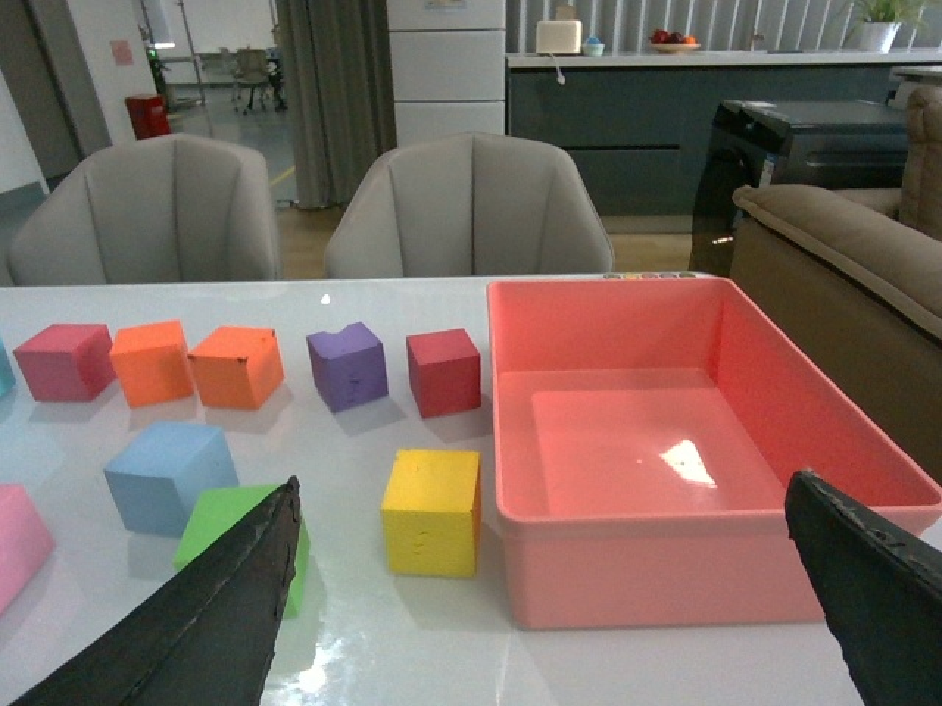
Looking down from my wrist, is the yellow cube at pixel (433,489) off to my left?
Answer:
Yes
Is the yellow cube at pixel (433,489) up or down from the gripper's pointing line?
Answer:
Down
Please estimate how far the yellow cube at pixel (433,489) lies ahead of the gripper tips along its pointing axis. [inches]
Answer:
8.6 inches
